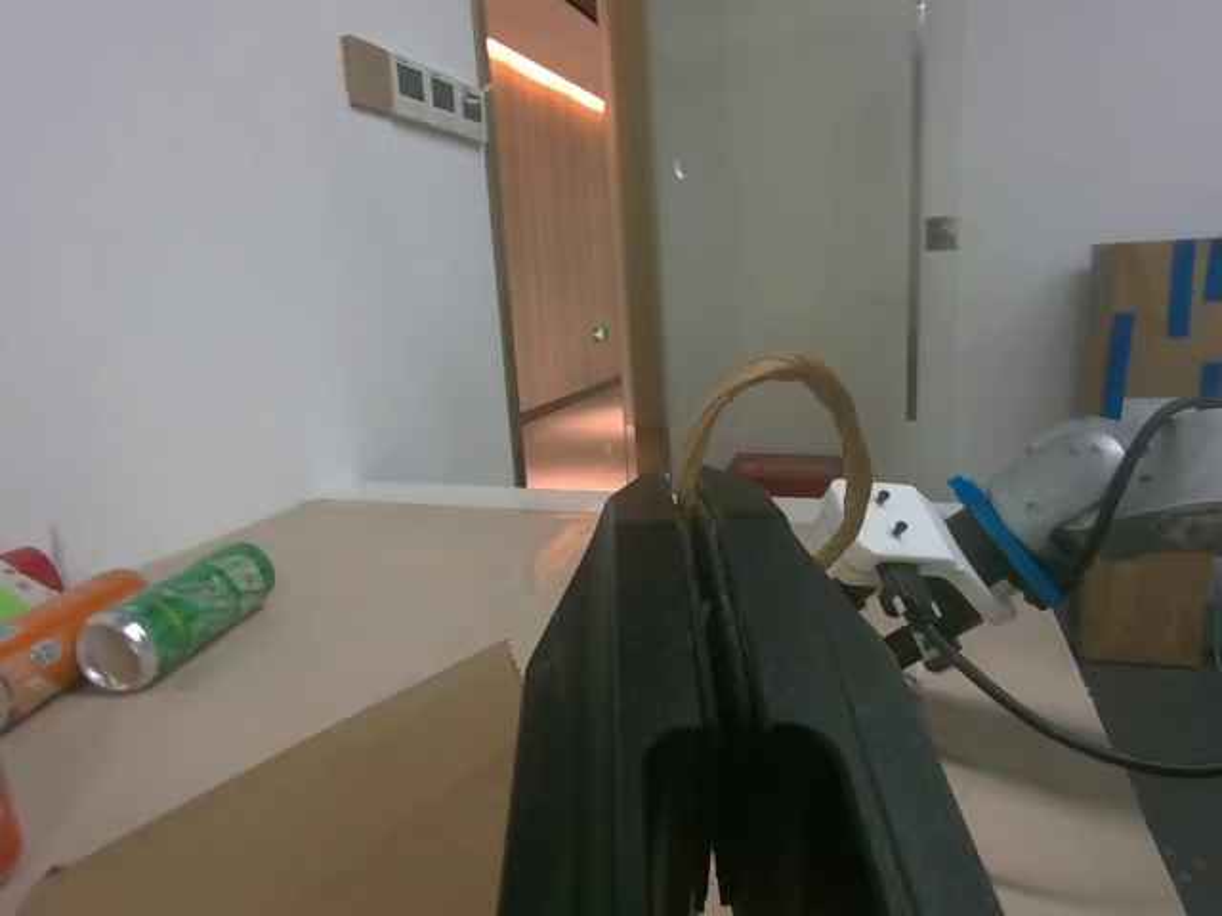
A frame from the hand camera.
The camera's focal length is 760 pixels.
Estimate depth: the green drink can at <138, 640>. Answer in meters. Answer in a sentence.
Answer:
It's 0.472m away.
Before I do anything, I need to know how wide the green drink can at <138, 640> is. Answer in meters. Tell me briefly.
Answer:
Around 0.053m, I'd say.
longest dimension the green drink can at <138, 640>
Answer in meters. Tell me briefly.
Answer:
Somewhere around 0.142m.
